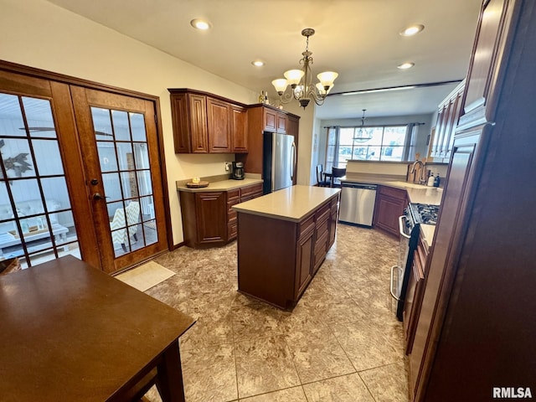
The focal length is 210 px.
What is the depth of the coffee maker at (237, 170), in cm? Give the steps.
Opposite edges: (237, 161), (237, 180)
Real size ~ 34.2 cm
Apparent size = 180 - 161 = 19 px
Depth = focal length * real size / apparent size = 210 * 34.2 / 19 = 378.0 cm
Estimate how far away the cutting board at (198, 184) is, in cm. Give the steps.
Opposite edges: (185, 184), (208, 185)
Real size ~ 33.6 cm
Apparent size = sqrt((208 - 185)**2 + (185 - 184)**2) = 23 px
Depth = focal length * real size / apparent size = 210 * 33.6 / 23 = 306.8 cm
